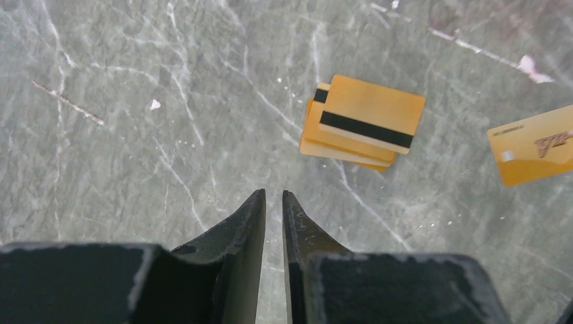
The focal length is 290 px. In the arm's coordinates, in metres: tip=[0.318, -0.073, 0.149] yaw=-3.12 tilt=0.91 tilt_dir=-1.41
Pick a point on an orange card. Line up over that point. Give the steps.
Orange card: pixel (530, 142)
Going straight down, the gripper lands at: (305, 182)
Gap right in the picture ~ 0.199 m
Gap up in the picture ~ 0.039 m
Picture right, in the arm's axes = (cos(yaw), sin(yaw)) = (cos(-3.12), sin(-3.12)) = (-1.000, -0.022)
Picture up, in the arm's axes = (-sin(yaw), cos(yaw)) = (0.022, -1.000)
Move = gap right * picture right + gap up * picture up = 0.199 * (-1.000, -0.022) + 0.039 * (0.022, -1.000) = (-0.198, -0.043) m
Target = tip + move = (0.318, -0.073) + (-0.198, -0.043) = (0.120, -0.116) m
Distance to move = sqrt((-0.198)**2 + (-0.043)**2) = 0.203 m
Already lined up (within 0.02 m)? 0.203 >= 0.02, so no
